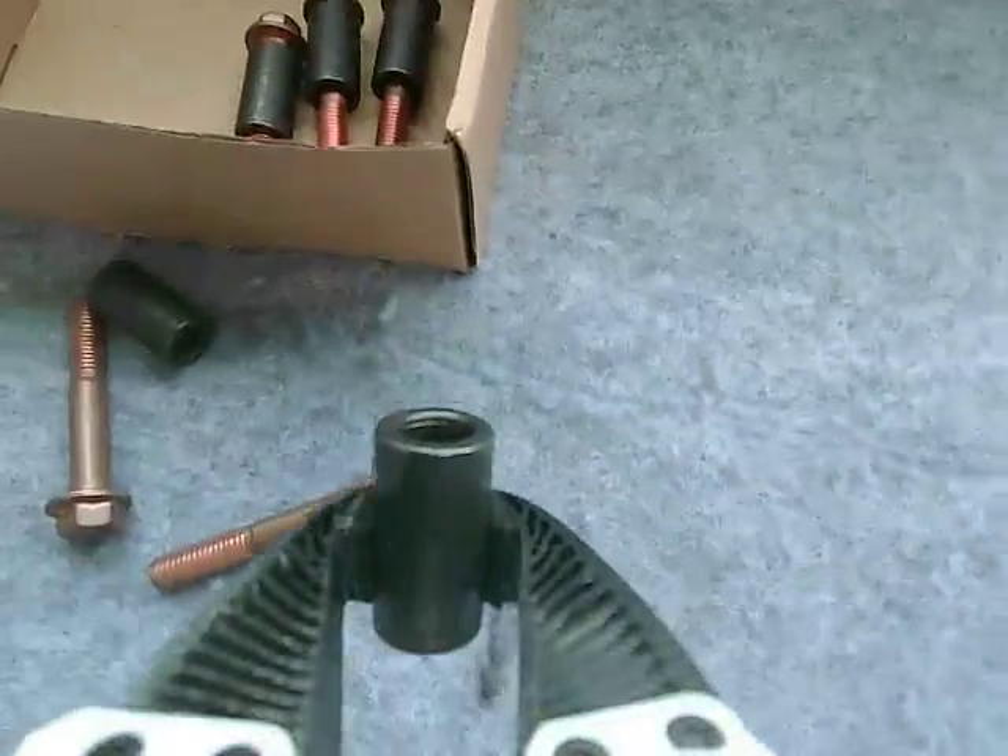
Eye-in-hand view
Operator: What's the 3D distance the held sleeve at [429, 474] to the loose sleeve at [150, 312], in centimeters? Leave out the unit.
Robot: 13.5
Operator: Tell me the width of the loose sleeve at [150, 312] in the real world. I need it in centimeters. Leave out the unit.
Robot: 1.9
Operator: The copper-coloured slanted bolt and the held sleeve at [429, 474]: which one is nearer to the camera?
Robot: held sleeve
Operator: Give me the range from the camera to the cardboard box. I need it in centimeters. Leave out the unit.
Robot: 19.4
